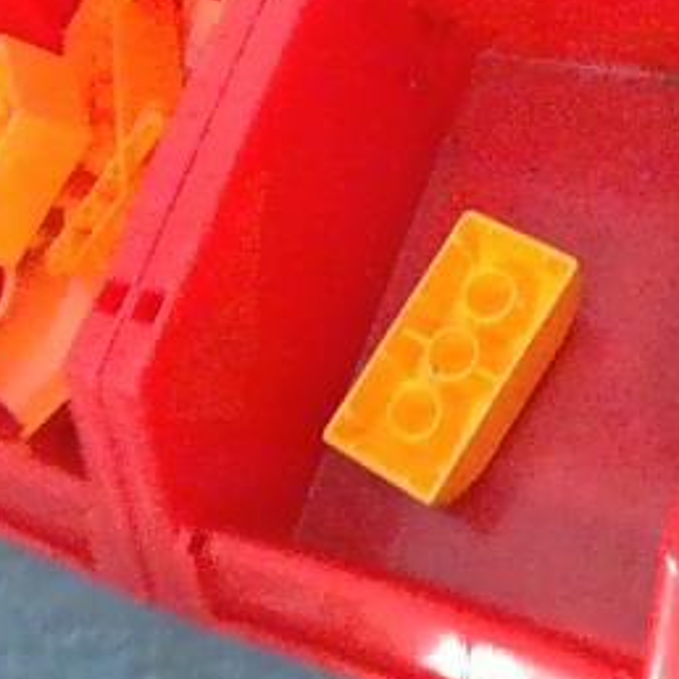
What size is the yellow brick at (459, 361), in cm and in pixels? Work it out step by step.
Real span ≈ 6.4 cm
Edges: (387, 478), (535, 241)
Span in the image = sqrt((535 - 387)^2 + (478 - 241)^2) = 279 px
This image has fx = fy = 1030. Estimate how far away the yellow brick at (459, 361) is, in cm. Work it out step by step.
Distance from the camera = focal length * real span / span in the image = 1030 * 6.4 / 279 = 23.6 cm
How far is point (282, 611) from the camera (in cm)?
21.8
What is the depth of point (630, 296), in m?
0.250
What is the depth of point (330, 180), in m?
0.235
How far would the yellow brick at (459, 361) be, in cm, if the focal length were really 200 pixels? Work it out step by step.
Distance from the camera = focal length * real span / span in the image = 200 * 6.4 / 279 = 4.6 cm
